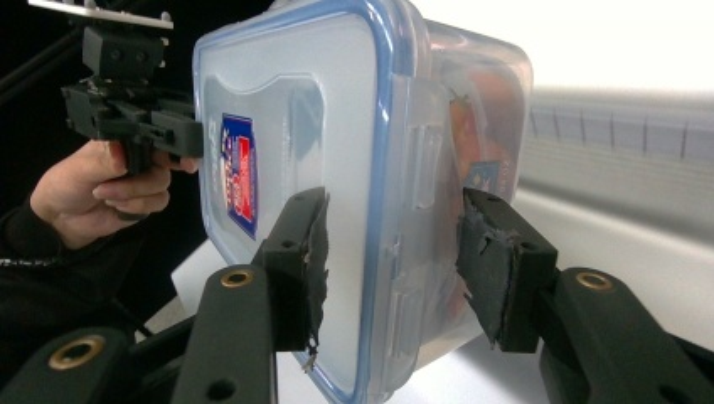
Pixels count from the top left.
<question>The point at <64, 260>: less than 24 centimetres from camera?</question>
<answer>No</answer>
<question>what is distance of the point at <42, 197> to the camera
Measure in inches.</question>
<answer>Somewhere near 11.7 inches.</answer>
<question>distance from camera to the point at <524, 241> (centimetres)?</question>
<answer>Around 7.4 centimetres.</answer>
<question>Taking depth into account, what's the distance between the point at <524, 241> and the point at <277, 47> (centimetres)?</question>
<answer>Approximately 9.9 centimetres.</answer>
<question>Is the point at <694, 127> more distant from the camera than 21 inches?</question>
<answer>No</answer>
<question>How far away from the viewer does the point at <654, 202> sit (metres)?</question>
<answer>0.291 metres from the camera.</answer>
